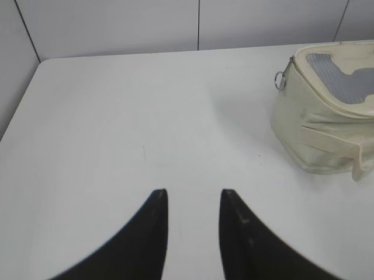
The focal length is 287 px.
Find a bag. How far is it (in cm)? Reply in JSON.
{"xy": [318, 122], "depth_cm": 38.7}
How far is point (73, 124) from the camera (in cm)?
55.8
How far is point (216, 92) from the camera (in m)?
0.605
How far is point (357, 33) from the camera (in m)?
0.769
